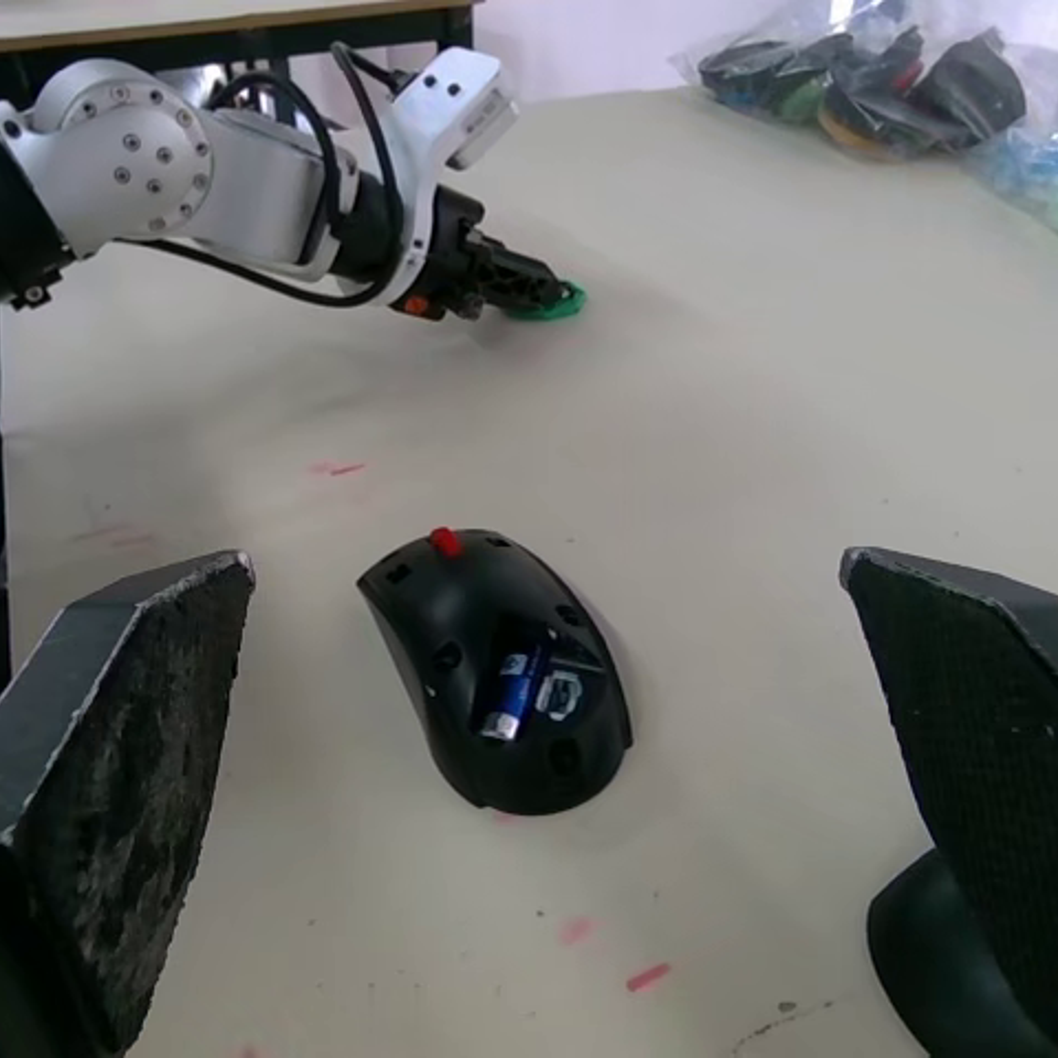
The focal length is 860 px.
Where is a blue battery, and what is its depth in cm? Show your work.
Position in the image: (521, 666)
Endpoints: (499, 740), (527, 651)
Size in the image = sqrt((527 - 499)**2 + (740 - 651)**2) = 93 px
Actual size ~ 2.7 cm
Distance = focal length * actual size / size in the image = 860 * 2.7 / 93 = 25.0 cm
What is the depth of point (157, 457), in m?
0.36
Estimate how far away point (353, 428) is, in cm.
37.6
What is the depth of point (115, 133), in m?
0.29
